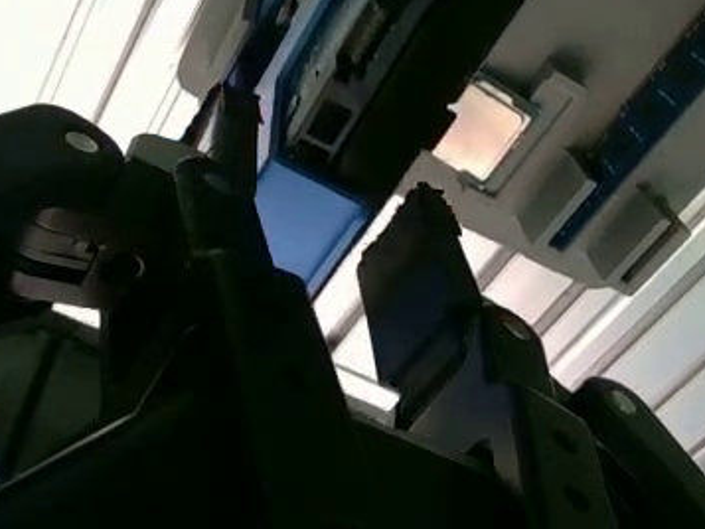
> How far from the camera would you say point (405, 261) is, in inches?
about 5.7 inches
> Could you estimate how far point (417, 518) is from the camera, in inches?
about 3.3 inches
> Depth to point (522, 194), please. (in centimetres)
about 31.9 centimetres
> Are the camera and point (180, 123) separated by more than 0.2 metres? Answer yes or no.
yes
